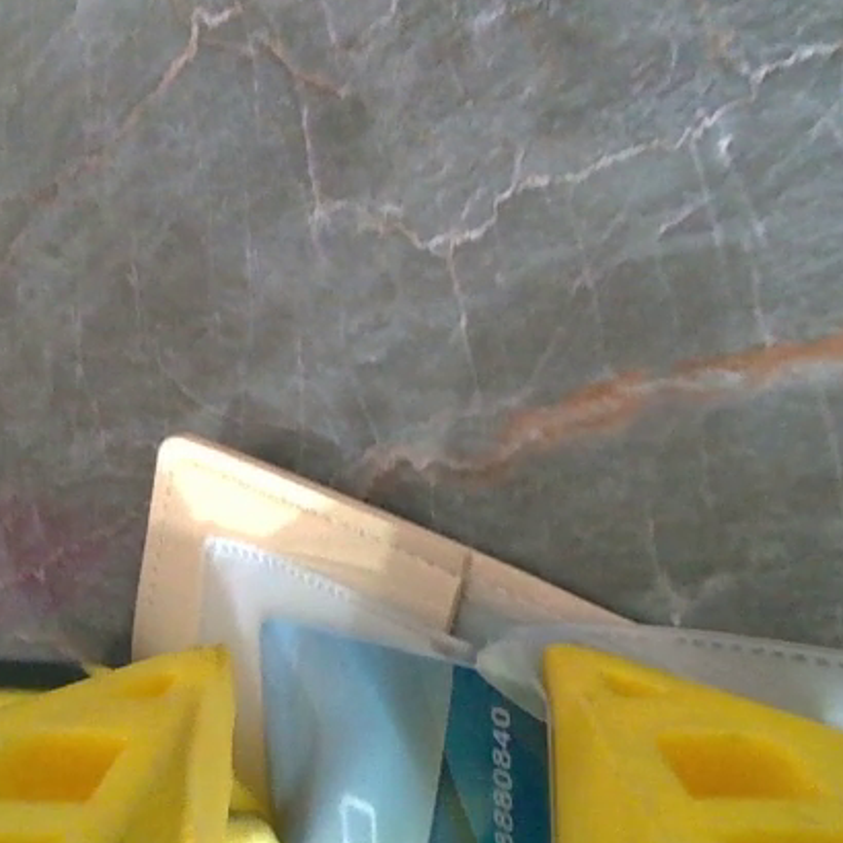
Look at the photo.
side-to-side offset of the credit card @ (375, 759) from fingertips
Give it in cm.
Left 0.2 centimetres
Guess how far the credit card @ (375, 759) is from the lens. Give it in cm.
Approximately 10.7 centimetres
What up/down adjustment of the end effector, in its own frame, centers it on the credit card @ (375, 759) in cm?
Down 2.0 centimetres
